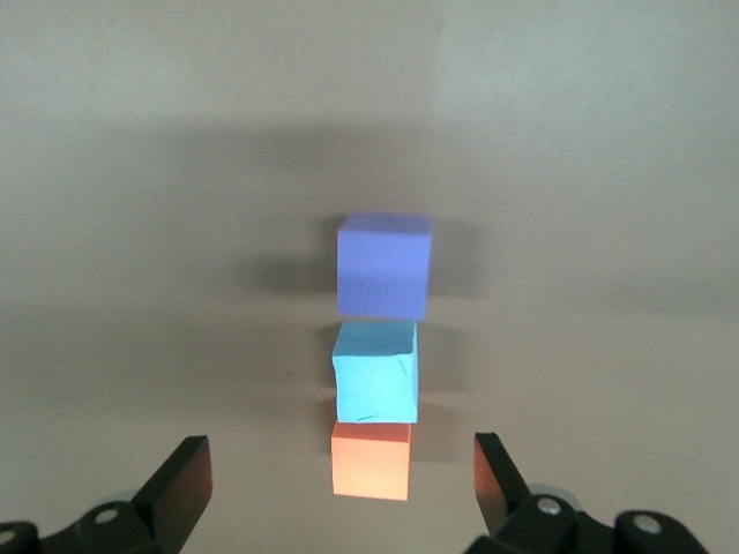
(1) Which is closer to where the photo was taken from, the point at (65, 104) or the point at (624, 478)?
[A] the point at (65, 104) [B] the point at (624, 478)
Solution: A
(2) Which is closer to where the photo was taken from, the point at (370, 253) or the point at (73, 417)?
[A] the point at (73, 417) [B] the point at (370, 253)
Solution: B
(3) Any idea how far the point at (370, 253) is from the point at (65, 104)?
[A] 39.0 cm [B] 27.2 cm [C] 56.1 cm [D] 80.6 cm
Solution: B
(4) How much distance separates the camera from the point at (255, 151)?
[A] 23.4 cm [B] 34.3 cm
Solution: B
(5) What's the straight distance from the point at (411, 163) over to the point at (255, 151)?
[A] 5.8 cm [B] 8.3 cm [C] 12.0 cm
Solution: C
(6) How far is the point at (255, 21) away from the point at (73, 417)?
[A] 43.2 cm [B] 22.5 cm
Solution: A
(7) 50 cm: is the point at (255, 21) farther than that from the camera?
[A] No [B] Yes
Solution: A
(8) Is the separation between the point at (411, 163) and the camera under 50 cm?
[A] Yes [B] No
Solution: A
